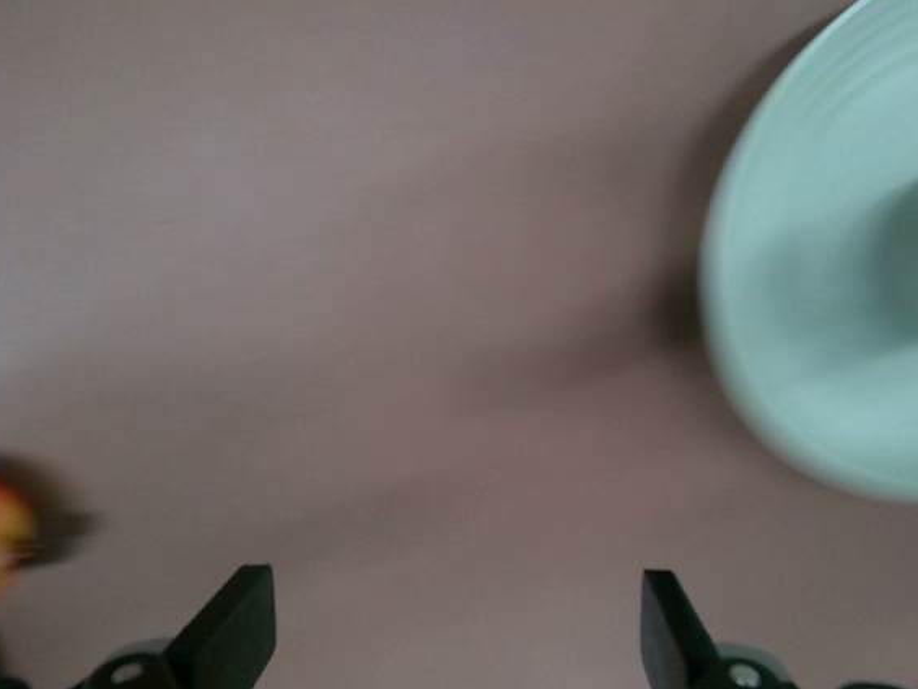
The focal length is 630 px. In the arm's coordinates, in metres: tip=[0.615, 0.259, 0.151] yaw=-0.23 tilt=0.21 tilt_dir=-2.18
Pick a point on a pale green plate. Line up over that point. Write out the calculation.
Pale green plate: pixel (868, 347)
Going straight down, the gripper lands at: (503, 382)
Gap right in the picture ≈ 0.169 m
Gap up in the picture ≈ 0.020 m
Picture right, in the arm's axes = (cos(yaw), sin(yaw)) = (cos(-0.23), sin(-0.23)) = (0.974, -0.228)
Picture up, in the arm's axes = (-sin(yaw), cos(yaw)) = (0.228, 0.974)
Move = gap right · picture right + gap up · picture up = 0.169 · (0.974, -0.228) + 0.020 · (0.228, 0.974) = (0.169, -0.019) m
New position = tip + move = (0.615, 0.259) + (0.169, -0.019) = (0.784, 0.240) m
Length of the move = √(0.169² + (-0.019)²) = 0.170 m
Lined up before the move (within 0.02 m)? 0.170 ≥ 0.02, so no
